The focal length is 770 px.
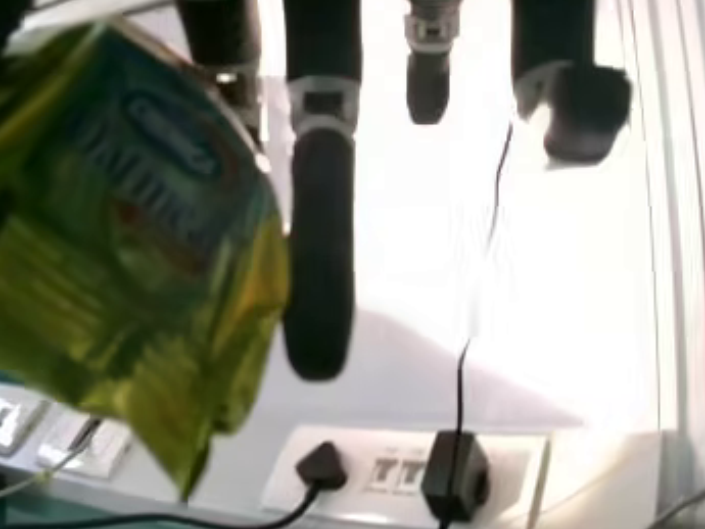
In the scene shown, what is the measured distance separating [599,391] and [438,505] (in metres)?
0.176

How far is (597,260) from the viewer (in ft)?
2.064

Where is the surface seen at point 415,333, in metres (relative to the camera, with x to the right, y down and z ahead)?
(0.058, 0.064, 0.700)

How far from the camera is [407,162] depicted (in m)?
0.729

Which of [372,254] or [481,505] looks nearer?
[481,505]

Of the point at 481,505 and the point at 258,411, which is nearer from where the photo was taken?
the point at 481,505

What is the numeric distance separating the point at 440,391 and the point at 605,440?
0.522 feet

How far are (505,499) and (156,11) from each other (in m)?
0.707

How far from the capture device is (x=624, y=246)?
619mm

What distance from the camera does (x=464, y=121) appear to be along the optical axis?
704 millimetres

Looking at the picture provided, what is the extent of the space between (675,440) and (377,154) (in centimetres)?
38.2

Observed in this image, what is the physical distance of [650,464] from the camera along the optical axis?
543mm

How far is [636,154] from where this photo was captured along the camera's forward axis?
2.044ft

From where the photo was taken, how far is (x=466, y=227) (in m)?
0.691

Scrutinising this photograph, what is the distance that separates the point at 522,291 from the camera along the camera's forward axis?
2.157 ft

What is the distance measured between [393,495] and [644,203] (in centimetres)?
31.4

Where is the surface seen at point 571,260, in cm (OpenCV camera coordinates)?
(18.6, -0.1, 64.0)

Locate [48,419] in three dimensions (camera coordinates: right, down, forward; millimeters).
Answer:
(-355, 187, 859)

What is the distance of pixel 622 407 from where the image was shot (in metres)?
0.602

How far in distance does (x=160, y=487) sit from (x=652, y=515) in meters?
0.440

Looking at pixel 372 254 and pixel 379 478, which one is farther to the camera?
pixel 372 254
